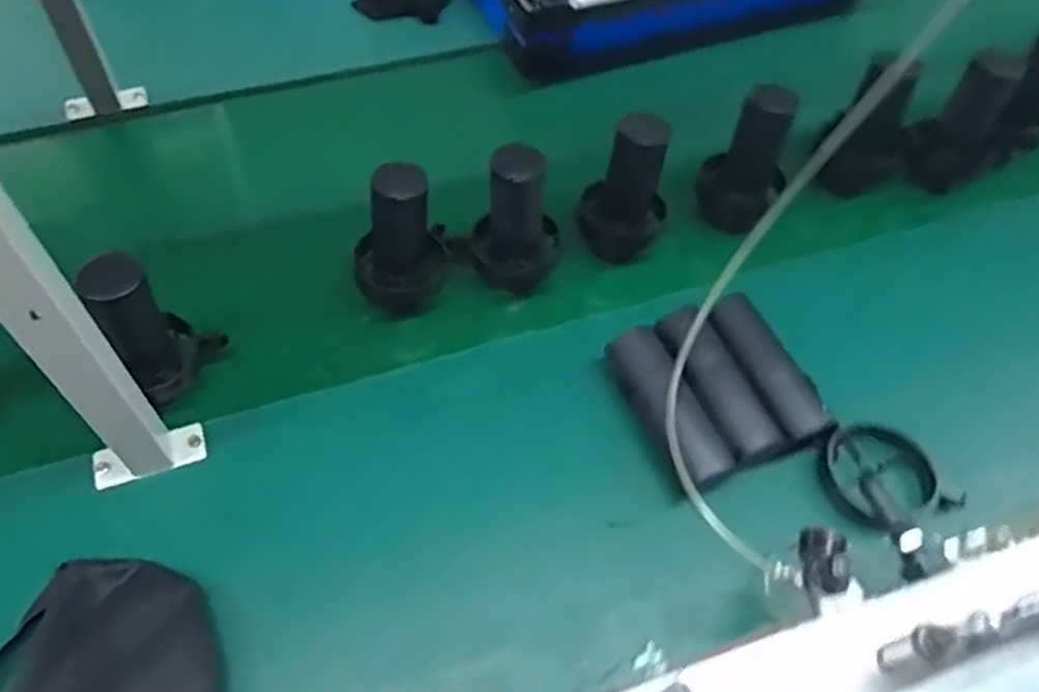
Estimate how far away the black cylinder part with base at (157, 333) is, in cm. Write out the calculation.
Opposite edges: (75, 277), (197, 379)
Actual span: about 14.6 cm
Apparent span = sqrt((197 - 75)^2 + (379 - 277)^2) = 159 px
Focal length: about 730 px
Distance = focal length * actual span / apparent span = 730 * 14.6 / 159 = 67.0 cm
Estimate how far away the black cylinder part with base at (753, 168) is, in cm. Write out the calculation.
Opposite edges: (795, 93), (710, 225)
Actual span: about 17.5 cm
Apparent span = sqrt((795 - 710)^2 + (225 - 93)^2) = 157 px
Distance = focal length * actual span / apparent span = 730 * 17.5 / 157 = 81.4 cm
